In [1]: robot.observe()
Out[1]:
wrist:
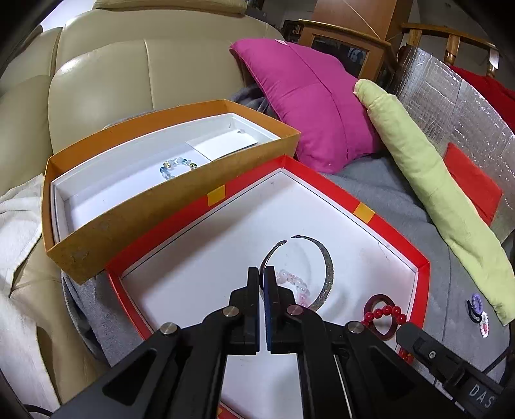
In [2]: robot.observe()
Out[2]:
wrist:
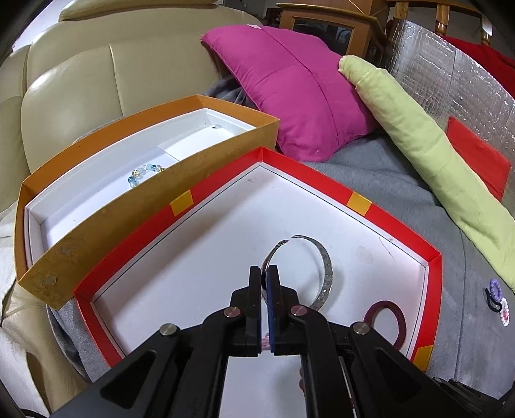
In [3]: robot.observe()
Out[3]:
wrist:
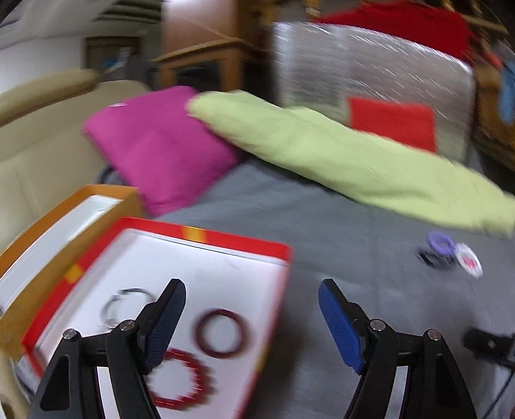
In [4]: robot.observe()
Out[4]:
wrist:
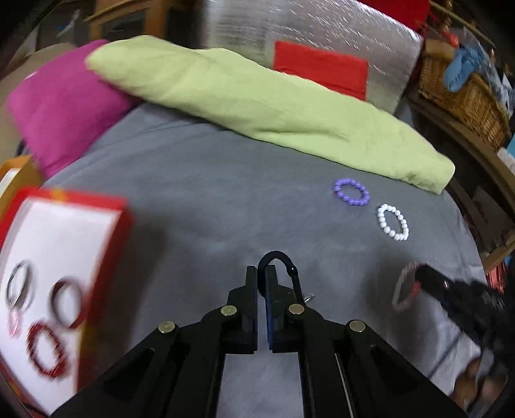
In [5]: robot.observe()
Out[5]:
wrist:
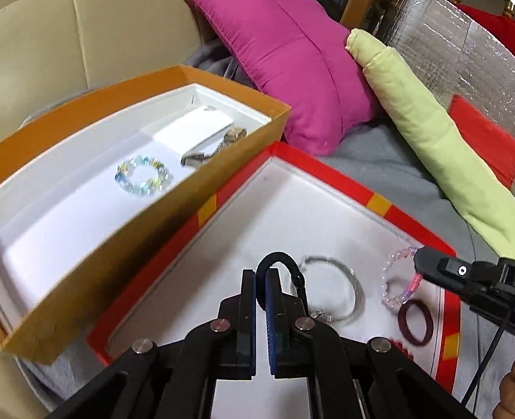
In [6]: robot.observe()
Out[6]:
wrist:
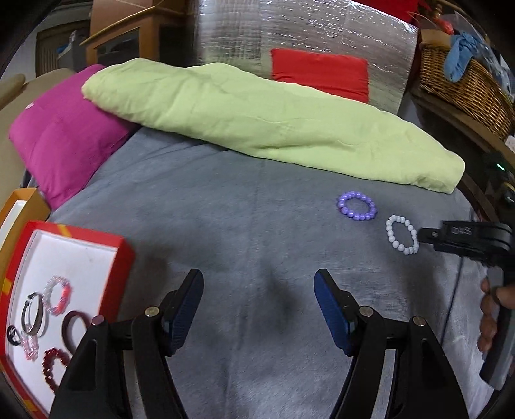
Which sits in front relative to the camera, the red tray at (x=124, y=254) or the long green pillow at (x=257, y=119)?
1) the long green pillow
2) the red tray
2
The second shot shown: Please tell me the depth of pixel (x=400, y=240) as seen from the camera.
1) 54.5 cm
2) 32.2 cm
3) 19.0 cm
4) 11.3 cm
3
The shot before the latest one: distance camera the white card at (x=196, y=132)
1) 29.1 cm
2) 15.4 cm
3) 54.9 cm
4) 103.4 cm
1
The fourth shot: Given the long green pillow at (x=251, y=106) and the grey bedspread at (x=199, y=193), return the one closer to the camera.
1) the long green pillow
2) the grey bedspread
2
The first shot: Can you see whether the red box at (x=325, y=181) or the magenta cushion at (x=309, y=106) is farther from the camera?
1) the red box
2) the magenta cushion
2
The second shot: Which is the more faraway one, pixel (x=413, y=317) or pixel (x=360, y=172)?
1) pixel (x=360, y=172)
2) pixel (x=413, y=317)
1
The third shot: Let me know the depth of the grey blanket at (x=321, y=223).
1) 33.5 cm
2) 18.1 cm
1
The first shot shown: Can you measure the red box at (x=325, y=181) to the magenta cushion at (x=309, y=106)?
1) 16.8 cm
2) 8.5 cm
1
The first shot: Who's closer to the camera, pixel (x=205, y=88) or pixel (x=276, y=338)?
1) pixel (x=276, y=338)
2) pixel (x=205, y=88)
1
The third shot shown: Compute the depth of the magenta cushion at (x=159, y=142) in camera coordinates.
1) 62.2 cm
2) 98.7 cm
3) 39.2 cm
3
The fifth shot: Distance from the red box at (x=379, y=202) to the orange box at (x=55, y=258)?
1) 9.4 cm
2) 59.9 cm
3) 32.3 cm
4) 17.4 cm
3
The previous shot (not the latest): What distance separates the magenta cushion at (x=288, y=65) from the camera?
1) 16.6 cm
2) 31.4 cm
2
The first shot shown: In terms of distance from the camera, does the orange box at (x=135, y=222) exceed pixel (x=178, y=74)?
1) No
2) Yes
1
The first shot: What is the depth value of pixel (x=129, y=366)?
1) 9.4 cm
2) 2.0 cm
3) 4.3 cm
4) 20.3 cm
3
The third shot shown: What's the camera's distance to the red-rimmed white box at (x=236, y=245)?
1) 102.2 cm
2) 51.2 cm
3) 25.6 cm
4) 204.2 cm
3
